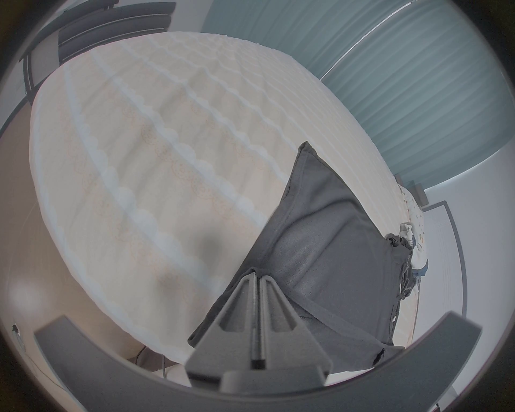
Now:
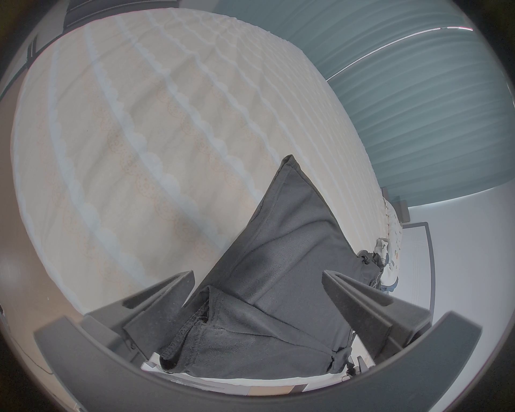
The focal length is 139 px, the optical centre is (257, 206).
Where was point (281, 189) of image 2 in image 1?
[304, 171]
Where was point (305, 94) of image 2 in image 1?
[304, 93]
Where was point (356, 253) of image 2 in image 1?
[384, 236]
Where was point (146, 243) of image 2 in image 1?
[185, 221]
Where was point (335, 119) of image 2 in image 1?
[336, 113]
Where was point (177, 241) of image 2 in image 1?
[216, 218]
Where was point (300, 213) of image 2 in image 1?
[325, 193]
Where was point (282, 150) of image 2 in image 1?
[297, 139]
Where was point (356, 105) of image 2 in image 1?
[353, 98]
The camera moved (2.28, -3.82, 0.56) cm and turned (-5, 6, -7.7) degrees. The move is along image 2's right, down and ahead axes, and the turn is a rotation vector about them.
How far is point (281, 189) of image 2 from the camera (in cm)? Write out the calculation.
Same point in image 1: (304, 171)
Lens distortion: small
Without the rotation = (304, 171) rotated by (5, -6, 7.7) degrees = (294, 165)
Shift in y = 165 - 189 = -24 px
Pixels from centre = 165 - 206 = -41 px
Depth = (focal length * move down - pixels from centre * move ahead) / shift = (139 * (-3.82) - (-41) * 0.56) / (-24) = (-530.98 - (-22.96)) / (-24) = -508.02 / (-24) = 21.2 cm
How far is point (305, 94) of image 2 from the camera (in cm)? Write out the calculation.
Same point in image 1: (304, 93)
Lens distortion: too large to triangulate
Depth by eye ~ 37.9 cm
